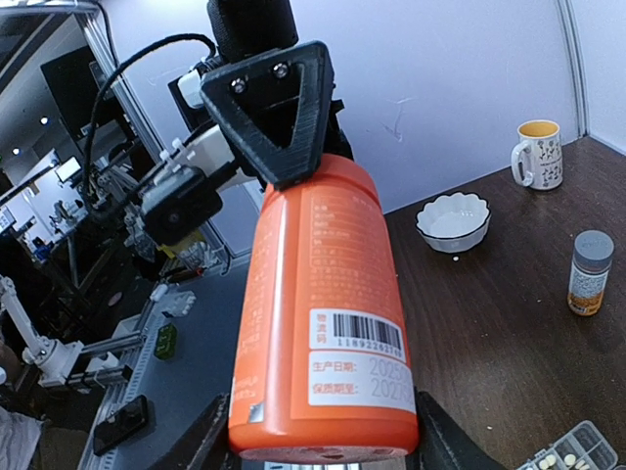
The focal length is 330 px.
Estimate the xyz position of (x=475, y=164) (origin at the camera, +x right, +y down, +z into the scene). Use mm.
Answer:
(383, -166, 731)

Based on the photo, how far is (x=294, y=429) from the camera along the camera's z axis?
0.060m

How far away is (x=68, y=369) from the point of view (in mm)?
680

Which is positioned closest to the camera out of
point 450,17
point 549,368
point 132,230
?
point 549,368

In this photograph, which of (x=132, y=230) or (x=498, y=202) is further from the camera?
(x=132, y=230)

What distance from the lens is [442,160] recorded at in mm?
729

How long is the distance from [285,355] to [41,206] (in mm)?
4267

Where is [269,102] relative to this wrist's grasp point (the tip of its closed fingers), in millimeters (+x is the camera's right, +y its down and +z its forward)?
(-25, -118, 60)

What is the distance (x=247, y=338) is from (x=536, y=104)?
861 mm

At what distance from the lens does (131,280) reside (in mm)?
3223

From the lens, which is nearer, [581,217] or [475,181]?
[581,217]

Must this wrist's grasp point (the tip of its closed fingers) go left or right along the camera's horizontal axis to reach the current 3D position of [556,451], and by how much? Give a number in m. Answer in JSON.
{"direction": "right", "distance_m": 0.248}

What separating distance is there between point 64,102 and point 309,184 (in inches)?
32.83

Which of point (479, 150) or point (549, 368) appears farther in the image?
point (479, 150)

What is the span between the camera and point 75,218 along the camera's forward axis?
10.616ft

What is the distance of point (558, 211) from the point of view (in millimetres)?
493

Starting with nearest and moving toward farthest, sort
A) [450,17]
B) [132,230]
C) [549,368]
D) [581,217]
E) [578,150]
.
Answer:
[549,368] → [581,217] → [450,17] → [578,150] → [132,230]

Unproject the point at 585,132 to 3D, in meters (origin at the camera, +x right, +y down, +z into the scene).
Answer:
(0.711, -0.265, 0.654)

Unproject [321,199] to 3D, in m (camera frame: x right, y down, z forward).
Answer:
(0.001, -0.011, 0.107)

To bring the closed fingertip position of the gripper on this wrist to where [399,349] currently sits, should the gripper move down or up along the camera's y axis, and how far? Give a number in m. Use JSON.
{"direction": "up", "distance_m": 0.025}

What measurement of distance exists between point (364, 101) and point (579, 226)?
1.611 ft

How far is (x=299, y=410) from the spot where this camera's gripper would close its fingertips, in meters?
0.035

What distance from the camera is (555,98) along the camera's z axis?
63.6cm

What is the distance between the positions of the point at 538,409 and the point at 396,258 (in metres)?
0.368

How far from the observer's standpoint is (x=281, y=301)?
8.2cm

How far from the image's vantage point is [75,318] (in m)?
2.620

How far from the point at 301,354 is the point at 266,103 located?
0.403ft
